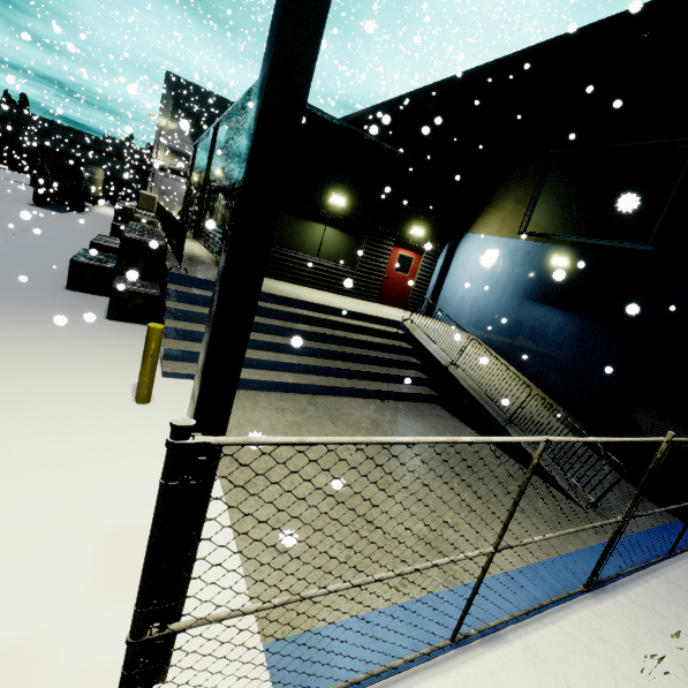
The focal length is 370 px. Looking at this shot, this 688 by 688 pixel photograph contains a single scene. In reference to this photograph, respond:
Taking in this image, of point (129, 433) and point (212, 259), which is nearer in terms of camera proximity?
point (129, 433)

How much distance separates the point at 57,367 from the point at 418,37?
9365 mm

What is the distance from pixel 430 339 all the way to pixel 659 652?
741 centimetres

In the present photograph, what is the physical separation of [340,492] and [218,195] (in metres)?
13.7

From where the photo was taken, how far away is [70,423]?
4437 millimetres

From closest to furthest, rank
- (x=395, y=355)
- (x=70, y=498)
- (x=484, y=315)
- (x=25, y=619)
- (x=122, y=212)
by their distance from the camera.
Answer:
(x=25, y=619) < (x=70, y=498) < (x=395, y=355) < (x=484, y=315) < (x=122, y=212)

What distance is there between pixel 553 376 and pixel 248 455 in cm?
921

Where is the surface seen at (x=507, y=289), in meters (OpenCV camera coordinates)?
(5.49, -1.81, 12.25)

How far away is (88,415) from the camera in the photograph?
184 inches

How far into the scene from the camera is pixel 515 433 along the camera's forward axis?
7788 millimetres

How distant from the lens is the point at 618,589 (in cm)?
467

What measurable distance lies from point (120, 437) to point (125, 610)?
7.38 feet

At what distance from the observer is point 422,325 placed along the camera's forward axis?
11802mm

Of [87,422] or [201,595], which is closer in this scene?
[201,595]

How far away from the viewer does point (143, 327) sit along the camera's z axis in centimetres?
827

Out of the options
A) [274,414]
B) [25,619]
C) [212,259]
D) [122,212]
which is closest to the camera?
[25,619]

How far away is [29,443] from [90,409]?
89cm

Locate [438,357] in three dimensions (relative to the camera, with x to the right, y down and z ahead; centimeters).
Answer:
(255, 37, 987)

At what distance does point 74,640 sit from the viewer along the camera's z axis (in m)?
2.42

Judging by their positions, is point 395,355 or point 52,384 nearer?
point 52,384

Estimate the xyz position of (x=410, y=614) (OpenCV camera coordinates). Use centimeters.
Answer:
(63, 252, 344)

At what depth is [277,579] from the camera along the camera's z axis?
11.2 ft

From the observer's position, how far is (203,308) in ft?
26.2
